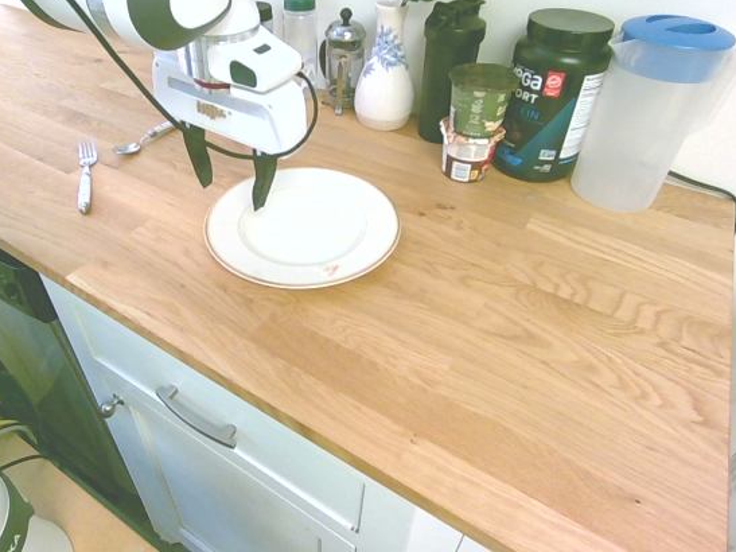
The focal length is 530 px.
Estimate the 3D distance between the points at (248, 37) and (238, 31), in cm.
1.2
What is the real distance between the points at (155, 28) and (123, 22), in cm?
2.7
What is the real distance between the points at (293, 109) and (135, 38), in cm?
16.9
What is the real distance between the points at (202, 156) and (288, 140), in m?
0.157
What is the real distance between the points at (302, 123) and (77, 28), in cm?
22.6
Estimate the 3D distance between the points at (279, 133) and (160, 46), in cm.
14.9
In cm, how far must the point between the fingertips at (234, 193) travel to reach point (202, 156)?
6.0
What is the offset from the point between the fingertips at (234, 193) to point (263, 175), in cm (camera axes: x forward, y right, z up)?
-6.5, 4.2, 1.6
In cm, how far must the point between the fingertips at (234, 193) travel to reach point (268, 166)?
8.6
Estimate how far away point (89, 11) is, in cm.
43.0
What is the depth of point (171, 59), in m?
0.584
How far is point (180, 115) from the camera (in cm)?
62.4
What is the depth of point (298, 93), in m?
0.543
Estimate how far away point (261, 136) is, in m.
0.565
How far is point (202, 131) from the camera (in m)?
0.641
